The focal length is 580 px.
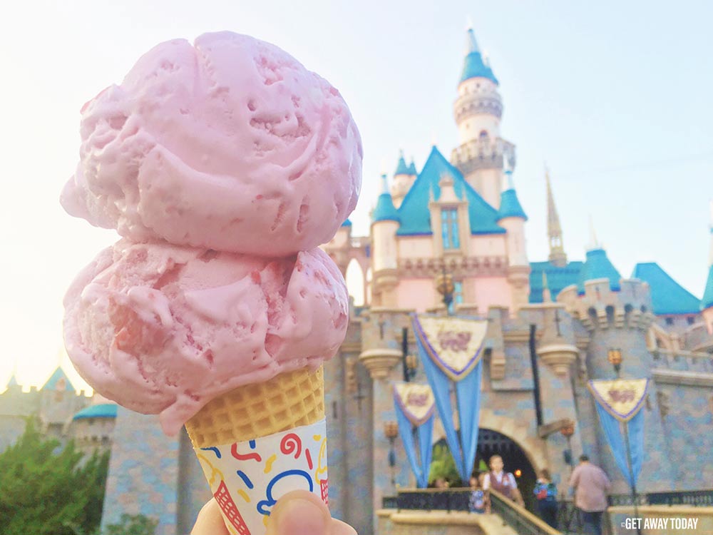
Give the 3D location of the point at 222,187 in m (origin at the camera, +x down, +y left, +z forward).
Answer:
(-0.25, 0.42, 1.82)

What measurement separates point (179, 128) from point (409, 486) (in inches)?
573

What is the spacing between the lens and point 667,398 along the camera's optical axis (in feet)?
58.5

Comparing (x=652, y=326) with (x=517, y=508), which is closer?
(x=517, y=508)

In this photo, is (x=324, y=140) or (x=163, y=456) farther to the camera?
(x=163, y=456)

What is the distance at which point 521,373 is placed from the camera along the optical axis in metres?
16.2

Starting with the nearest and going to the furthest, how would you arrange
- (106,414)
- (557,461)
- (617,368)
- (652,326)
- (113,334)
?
(113,334)
(617,368)
(557,461)
(106,414)
(652,326)

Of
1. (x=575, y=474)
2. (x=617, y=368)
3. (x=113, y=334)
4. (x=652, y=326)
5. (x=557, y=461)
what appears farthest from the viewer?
(x=652, y=326)

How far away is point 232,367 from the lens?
182 cm

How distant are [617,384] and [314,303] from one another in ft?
42.4

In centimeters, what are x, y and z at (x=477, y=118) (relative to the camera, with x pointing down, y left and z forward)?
(-666, -542, 2605)

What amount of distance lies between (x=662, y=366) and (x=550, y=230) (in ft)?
69.4

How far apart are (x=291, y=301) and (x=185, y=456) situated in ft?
51.6

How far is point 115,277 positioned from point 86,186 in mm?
369

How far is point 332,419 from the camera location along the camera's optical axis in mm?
16719

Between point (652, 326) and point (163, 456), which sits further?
point (652, 326)

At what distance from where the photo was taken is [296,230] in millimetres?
1933

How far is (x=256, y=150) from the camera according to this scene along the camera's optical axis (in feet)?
6.15

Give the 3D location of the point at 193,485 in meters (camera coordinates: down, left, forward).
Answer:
(5.97, 4.47, 15.94)

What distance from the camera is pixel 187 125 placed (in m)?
1.84

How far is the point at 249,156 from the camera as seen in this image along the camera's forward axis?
1.86 metres

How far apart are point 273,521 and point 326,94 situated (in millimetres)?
1455

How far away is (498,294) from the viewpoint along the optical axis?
1958 cm
